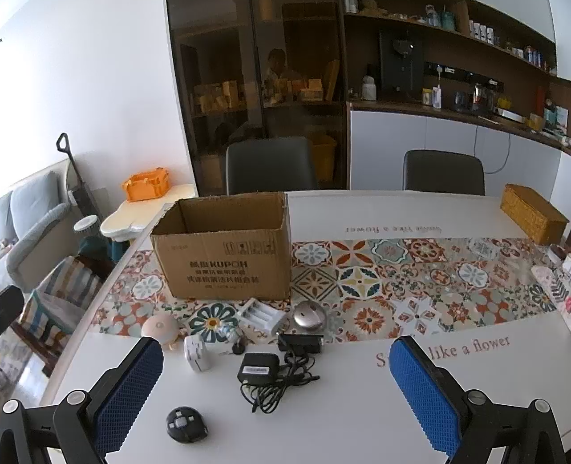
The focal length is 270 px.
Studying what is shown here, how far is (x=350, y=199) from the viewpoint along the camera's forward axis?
0.844m

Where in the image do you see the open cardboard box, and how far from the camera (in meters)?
[228,257], 0.438 meters

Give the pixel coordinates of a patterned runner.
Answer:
(406,284)

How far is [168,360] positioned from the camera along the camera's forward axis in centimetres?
38.3

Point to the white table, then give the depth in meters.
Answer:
[339,435], 0.271 meters

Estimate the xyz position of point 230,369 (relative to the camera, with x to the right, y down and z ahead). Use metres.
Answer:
(-0.083, 0.206, 0.370)

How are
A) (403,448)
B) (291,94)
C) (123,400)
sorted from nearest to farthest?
(123,400) → (403,448) → (291,94)

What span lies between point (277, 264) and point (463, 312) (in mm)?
361

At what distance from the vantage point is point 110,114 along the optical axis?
60.96 inches

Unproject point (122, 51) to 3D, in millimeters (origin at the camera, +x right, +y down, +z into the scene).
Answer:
(-1084, -1279, 1330)

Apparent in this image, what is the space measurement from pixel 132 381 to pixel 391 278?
523 mm

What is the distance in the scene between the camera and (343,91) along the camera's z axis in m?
1.205

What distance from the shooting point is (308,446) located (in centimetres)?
26.2

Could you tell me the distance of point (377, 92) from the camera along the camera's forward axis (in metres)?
1.378

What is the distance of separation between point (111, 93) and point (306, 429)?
213.0cm

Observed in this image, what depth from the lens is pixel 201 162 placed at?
1476 millimetres

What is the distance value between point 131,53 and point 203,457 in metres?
2.088

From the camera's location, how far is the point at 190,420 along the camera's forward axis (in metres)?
0.274

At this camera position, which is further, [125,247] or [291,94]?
[125,247]

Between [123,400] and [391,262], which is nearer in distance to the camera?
[123,400]
